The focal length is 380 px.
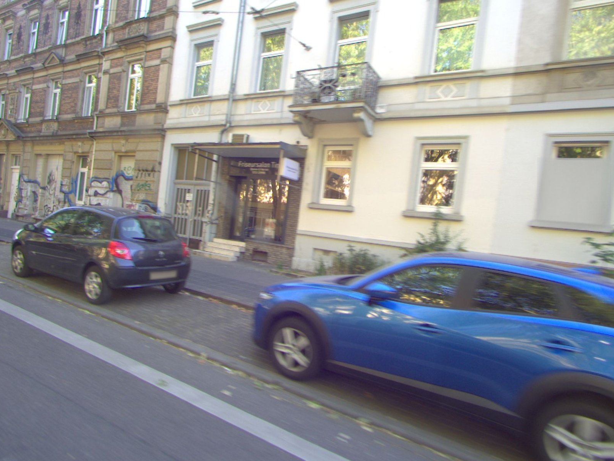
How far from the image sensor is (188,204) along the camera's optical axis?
14.4 metres

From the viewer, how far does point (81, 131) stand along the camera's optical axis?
1815cm

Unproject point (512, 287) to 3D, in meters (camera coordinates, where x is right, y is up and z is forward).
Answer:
(1.67, -0.44, 3.07)

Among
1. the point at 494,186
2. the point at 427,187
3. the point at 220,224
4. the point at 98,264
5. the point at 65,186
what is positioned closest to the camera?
the point at 98,264

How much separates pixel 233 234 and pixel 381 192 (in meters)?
5.65

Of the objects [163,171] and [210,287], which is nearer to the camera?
[210,287]

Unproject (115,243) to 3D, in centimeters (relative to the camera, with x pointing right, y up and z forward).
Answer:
(-302, -20, 596)

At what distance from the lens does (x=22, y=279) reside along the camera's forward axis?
7272mm

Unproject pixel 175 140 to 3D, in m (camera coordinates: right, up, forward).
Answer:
(-5.02, 3.28, 14.51)

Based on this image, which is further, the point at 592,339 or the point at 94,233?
the point at 94,233

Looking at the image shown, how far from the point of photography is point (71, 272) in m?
6.40

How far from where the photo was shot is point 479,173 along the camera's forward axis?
9.10 metres

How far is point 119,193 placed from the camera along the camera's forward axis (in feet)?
54.4

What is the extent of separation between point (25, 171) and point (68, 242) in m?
18.7

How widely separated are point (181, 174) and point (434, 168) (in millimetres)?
9468

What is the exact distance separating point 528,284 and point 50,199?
22.8m

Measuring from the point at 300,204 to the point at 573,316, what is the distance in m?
9.13

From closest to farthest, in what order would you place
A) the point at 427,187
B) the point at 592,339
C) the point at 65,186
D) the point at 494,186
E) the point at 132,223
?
the point at 592,339
the point at 132,223
the point at 494,186
the point at 427,187
the point at 65,186

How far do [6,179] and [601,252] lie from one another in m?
27.8

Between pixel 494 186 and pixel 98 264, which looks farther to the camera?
pixel 494 186

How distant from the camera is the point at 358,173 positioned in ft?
35.1

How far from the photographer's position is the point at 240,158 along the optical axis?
42.4ft

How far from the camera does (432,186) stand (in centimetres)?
1470
